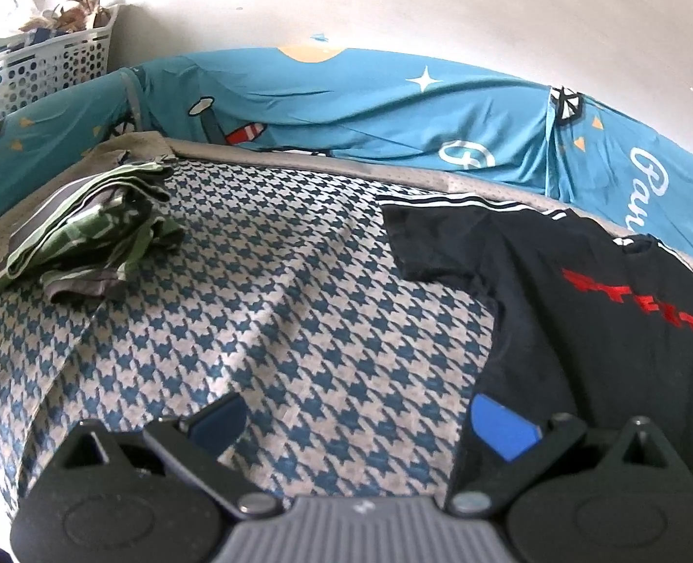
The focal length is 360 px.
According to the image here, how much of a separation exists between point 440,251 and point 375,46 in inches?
14.75

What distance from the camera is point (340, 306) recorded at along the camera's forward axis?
11.22 inches

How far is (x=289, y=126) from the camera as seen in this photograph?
1.621 feet

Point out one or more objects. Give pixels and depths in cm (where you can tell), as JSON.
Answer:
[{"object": "blue cartoon-print sheet", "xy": [381, 112], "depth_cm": 45.7}, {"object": "white laundry basket", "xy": [40, 73]}, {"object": "black T-shirt", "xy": [600, 346], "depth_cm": 24.7}, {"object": "houndstooth bed cover", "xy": [259, 292], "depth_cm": 29.0}]

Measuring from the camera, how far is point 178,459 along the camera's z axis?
70 millimetres

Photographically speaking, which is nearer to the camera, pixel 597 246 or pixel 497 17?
pixel 597 246

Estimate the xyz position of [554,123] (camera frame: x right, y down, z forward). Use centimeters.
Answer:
(27.2, -21.8, 39.6)

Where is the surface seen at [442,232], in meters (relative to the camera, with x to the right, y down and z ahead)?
(0.096, -0.050, 0.354)

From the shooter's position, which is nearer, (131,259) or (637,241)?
(131,259)

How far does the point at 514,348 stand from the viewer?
23.2 centimetres

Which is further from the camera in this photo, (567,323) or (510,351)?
(567,323)

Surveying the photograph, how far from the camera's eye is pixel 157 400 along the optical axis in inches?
8.04

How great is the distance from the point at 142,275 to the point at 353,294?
0.634 ft

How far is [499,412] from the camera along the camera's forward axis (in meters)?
0.104

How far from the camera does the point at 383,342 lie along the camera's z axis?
259 millimetres

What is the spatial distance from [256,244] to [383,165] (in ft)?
0.729

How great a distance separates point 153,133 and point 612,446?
64.7cm

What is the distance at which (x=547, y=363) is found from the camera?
0.229 meters
